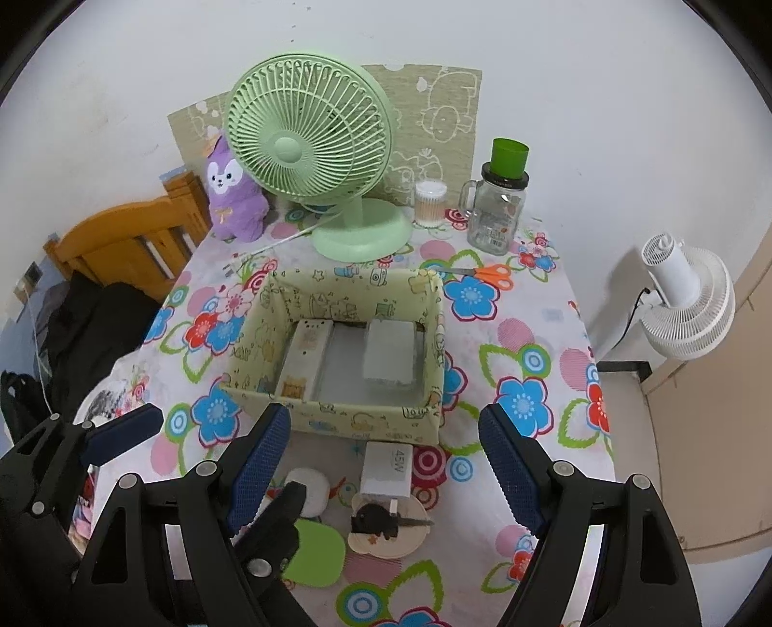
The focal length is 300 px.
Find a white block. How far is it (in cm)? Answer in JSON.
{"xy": [390, 355], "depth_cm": 32.5}
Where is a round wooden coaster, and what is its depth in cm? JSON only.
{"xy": [391, 533], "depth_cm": 24.0}
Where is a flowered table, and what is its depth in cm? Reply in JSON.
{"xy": [541, 338], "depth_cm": 37.0}
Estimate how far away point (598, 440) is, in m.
0.280
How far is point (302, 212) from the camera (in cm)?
57.0
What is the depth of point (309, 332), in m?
0.358
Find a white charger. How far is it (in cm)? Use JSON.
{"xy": [387, 470], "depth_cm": 25.9}
